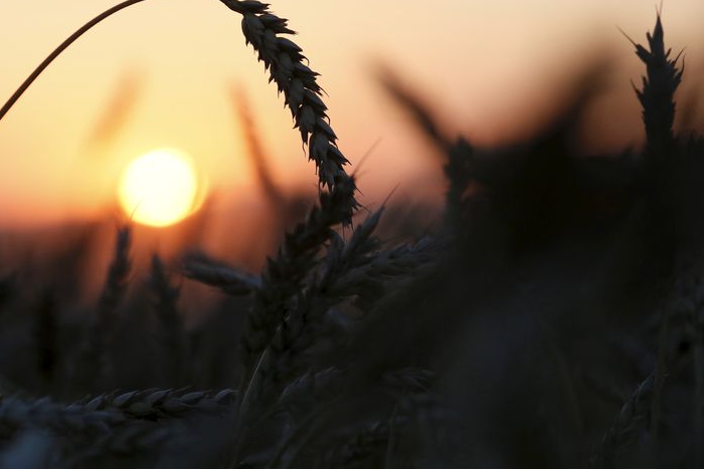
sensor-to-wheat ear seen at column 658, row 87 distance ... 0.73 meters
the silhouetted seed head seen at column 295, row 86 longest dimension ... 0.09 meters
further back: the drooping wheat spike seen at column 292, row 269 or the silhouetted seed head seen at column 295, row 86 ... The silhouetted seed head
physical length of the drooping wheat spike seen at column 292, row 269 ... 0.08 meters
